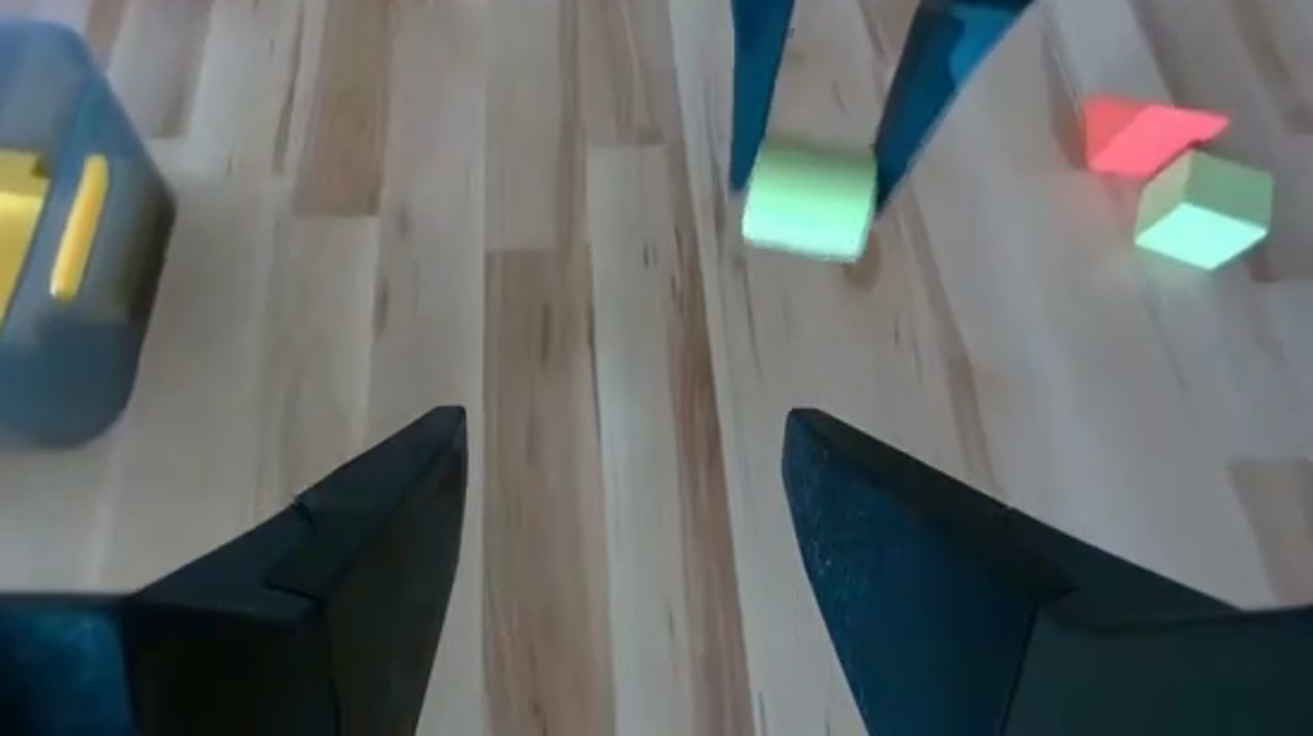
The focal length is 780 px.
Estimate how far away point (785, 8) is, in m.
0.185
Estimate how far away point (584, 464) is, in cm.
27.8
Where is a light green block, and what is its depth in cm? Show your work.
Pixel: (1201, 213)
Edge pixels: (1188, 262), (1221, 159)
Size in pixels = √((1221 - 1188)² + (262 - 159)²) = 108 px
True size ≈ 4.0 cm
Distance = focal length × true size / size in pixels = 780 × 4.0 / 108 = 28.9 cm
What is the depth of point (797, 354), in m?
0.294
